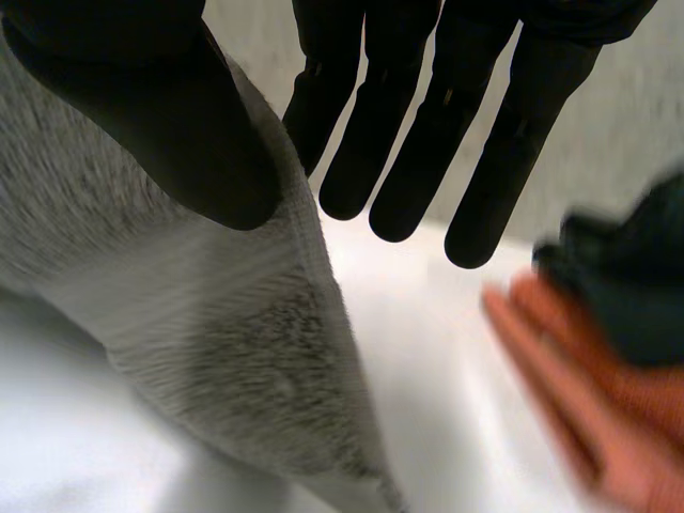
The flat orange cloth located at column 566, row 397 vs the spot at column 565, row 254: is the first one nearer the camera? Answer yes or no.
yes
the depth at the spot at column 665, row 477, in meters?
Estimated at 0.161 meters.
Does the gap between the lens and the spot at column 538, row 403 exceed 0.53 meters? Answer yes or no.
no
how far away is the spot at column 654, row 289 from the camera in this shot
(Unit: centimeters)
Somewhere near 20.5 centimeters.
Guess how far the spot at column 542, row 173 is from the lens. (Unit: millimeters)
Looks like 558 millimeters.
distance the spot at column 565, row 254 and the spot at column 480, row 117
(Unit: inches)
It's about 12.3 inches.
